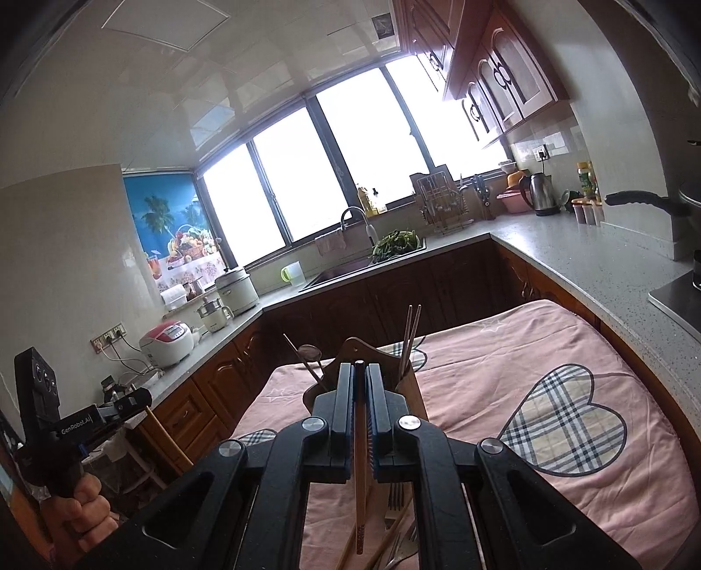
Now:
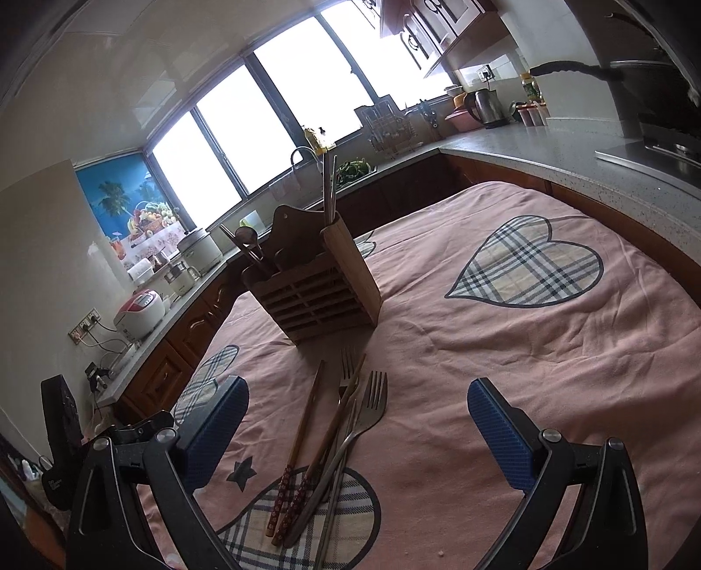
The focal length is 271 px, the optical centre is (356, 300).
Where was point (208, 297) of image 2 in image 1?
[239, 342]
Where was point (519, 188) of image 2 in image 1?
[570, 317]
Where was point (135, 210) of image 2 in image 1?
[177, 231]
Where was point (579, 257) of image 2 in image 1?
[610, 427]
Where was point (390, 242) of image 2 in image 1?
[442, 359]
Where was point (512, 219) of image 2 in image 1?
[561, 366]
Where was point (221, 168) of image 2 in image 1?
[269, 209]
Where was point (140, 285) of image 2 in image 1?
[172, 310]
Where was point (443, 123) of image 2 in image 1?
[495, 202]
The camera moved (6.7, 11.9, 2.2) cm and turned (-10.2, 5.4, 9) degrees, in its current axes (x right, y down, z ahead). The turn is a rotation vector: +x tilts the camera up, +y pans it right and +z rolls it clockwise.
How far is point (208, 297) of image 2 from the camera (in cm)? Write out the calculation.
In image 1: (239, 342)
Lens distortion: too large to triangulate
Depth by eye ≈ 135.9 cm
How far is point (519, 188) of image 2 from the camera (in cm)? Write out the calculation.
In image 1: (570, 317)
Lens distortion: too large to triangulate
Depth by eye ≈ 44.3 cm
